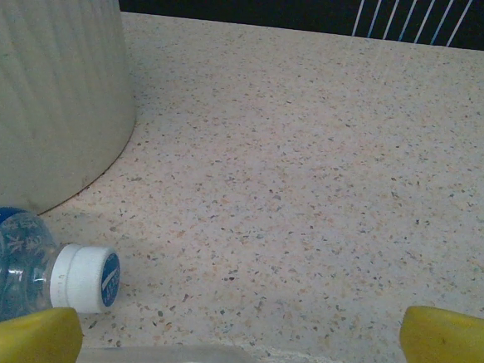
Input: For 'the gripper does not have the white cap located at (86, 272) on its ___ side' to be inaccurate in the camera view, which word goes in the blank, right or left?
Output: left
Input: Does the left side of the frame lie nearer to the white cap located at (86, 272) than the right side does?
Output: yes
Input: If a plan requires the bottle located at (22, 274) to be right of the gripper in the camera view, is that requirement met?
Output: no
